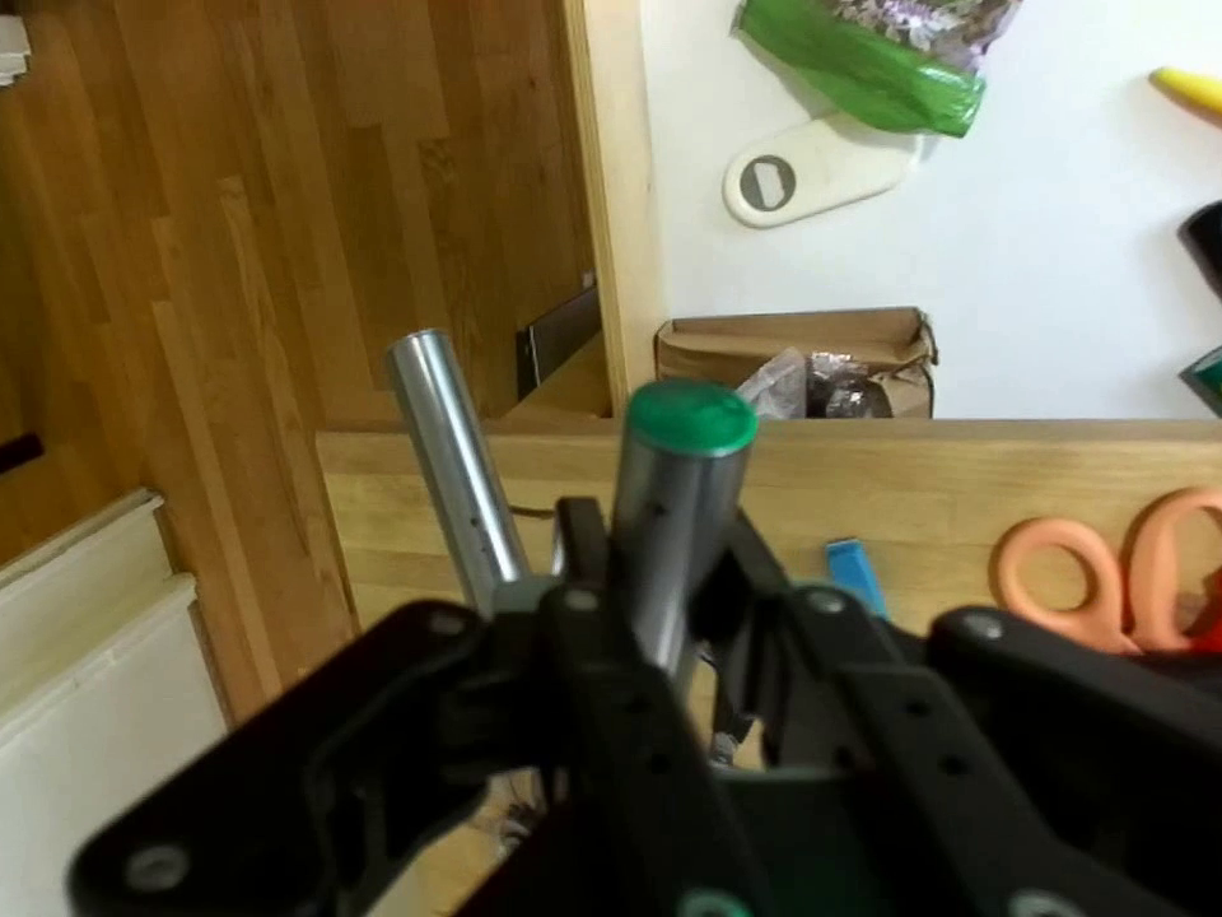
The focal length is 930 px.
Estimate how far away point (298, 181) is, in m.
1.549
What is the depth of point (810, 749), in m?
0.112
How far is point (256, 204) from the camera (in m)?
1.603
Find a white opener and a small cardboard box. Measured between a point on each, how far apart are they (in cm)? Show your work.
White opener: at (820, 171), depth ≈ 52.1 cm
Small cardboard box: at (793, 339), depth ≈ 56.3 cm
Gap across the image ≈ 8.8 cm
Depth gap = 56.3 - 52.1 = 4.2 cm
Total distance = √(gap across the image² + depth gap²) = √(8.8² + 4.2²) = 9.8 cm
